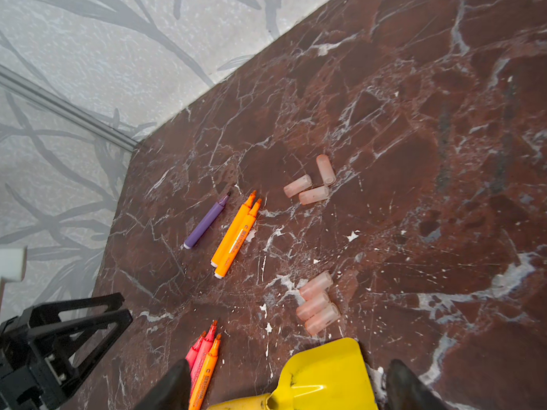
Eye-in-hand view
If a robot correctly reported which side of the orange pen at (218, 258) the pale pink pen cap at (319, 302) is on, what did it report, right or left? right
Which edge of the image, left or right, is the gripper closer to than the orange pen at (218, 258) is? right
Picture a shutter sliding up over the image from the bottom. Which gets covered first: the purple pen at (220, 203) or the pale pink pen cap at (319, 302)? the pale pink pen cap
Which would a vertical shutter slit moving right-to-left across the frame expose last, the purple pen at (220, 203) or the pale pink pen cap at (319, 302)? the purple pen
